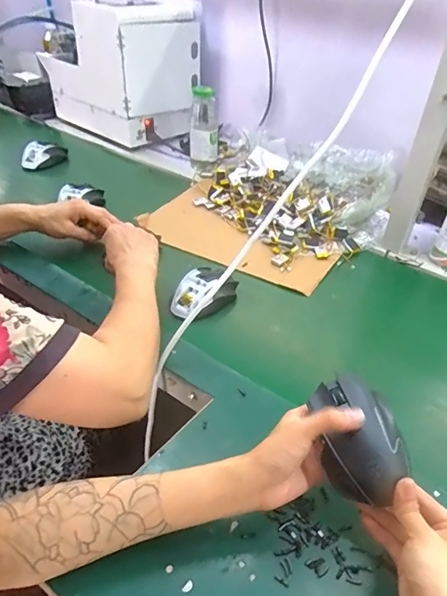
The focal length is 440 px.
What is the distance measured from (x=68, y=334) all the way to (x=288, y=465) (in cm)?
24.6

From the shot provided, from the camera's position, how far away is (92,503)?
35.6 centimetres

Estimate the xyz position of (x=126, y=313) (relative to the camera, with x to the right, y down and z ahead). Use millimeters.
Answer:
(-113, 20, 524)

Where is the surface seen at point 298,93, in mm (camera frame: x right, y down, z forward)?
(182, -484, 1125)

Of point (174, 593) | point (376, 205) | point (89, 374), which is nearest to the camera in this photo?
point (174, 593)

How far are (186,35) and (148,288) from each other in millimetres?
718

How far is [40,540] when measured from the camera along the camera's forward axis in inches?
13.44

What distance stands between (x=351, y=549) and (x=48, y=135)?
125.3cm

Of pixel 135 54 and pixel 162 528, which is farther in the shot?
pixel 135 54

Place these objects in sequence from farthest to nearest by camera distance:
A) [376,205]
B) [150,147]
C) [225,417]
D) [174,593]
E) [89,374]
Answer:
1. [150,147]
2. [376,205]
3. [225,417]
4. [89,374]
5. [174,593]

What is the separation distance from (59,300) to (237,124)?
73.4 centimetres

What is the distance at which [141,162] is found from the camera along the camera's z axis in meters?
1.093

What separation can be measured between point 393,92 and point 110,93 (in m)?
0.682

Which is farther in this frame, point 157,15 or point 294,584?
point 157,15

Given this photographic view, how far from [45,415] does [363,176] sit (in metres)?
0.772

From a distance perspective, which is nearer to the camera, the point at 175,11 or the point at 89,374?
the point at 89,374

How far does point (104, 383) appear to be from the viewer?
436 millimetres

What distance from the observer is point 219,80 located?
1.168m

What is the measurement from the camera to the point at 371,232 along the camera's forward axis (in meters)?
0.832

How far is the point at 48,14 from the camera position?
1.303m

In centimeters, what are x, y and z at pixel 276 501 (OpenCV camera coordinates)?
(4.6, 17.7, 36.6)

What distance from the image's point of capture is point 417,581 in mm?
300

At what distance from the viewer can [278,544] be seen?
0.381m
